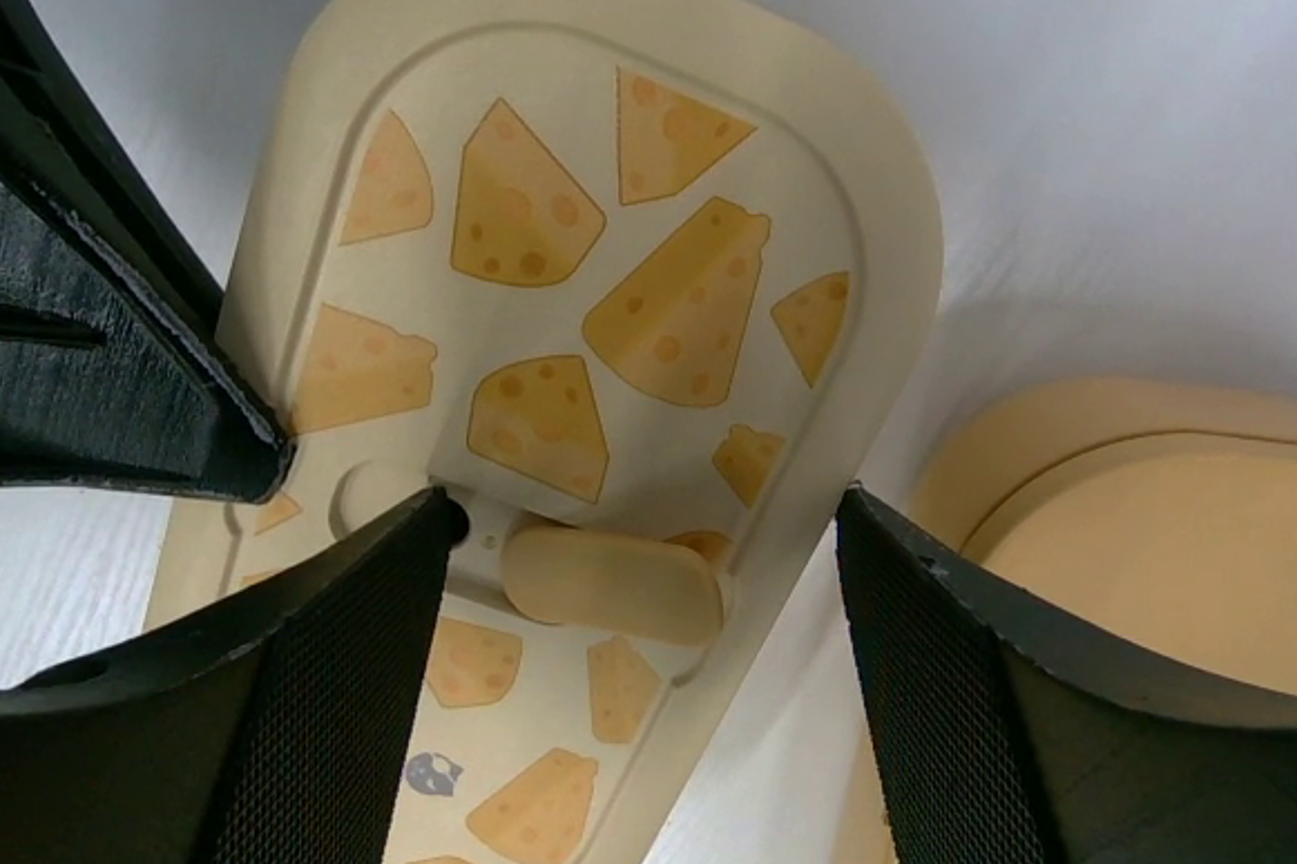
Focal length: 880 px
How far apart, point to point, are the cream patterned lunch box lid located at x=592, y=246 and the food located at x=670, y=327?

Roughly 1.7 cm.

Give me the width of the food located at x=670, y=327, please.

Roughly 2.0 cm.

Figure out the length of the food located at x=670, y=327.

Roughly 3.0 cm.

